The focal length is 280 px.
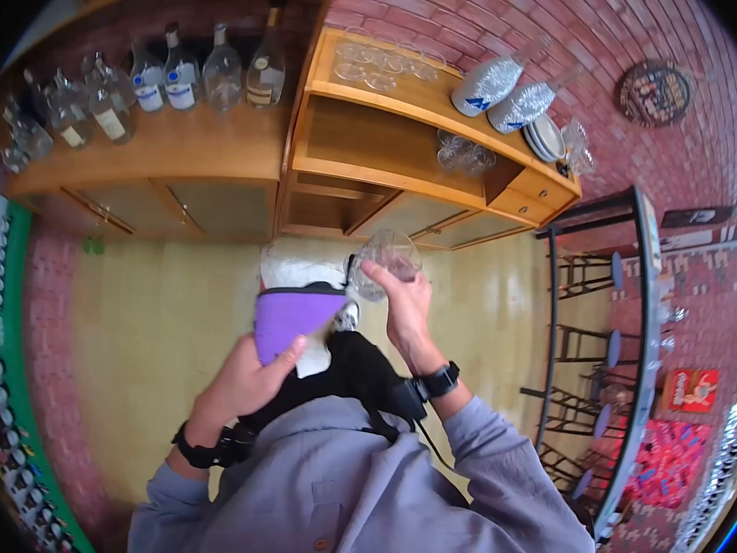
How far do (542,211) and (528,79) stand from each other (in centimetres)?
47.3

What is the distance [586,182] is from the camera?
0.986 m

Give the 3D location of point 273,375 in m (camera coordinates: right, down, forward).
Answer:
(-0.091, 0.093, 0.246)

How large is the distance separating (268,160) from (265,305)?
45.6 cm

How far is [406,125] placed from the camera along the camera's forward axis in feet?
2.375

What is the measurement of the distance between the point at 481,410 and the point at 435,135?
0.749m

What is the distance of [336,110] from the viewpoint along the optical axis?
26.02 inches

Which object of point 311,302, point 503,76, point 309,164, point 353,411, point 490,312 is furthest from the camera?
point 490,312

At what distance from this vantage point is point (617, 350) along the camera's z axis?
1.362m

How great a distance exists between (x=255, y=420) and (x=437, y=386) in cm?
27.6

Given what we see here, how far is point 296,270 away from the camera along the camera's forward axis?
4.219ft

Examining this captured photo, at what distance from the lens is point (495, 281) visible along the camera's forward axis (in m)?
1.726

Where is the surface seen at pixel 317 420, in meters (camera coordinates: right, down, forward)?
(-0.073, 0.200, 0.355)

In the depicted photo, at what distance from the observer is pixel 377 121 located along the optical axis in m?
0.691

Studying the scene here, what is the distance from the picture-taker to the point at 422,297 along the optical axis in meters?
0.370

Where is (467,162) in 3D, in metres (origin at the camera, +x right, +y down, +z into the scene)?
(0.298, -0.350, 0.778)

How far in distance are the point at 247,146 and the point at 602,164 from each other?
4.369ft

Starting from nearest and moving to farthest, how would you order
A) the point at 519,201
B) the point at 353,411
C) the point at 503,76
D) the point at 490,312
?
1. the point at 353,411
2. the point at 503,76
3. the point at 519,201
4. the point at 490,312

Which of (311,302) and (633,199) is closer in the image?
(311,302)

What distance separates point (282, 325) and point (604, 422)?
2.465 metres

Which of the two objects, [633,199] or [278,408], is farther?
[633,199]

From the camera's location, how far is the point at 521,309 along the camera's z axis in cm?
179.1
